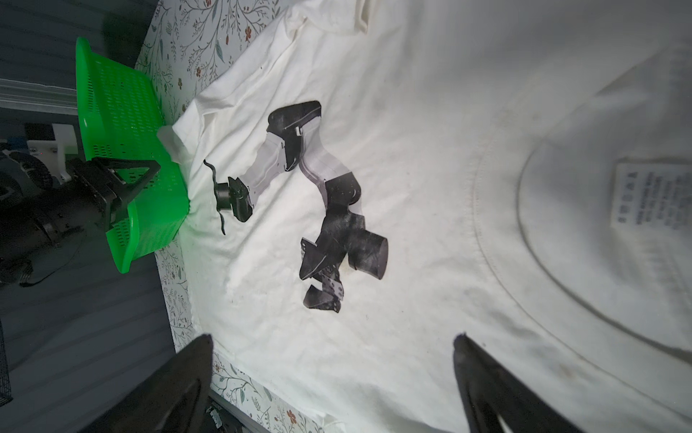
Out of the cream-white t-shirt at 412,131 and the point at 63,352, the one further from the camera is the point at 63,352.
From the point at 448,215 to the floral tabletop at 176,75 it is 48.8 cm.
Relative to the camera, the point at 78,280 sits at a depth of 60.8 cm.
The camera is separated from the green basket at 123,112 by 41.6 cm.
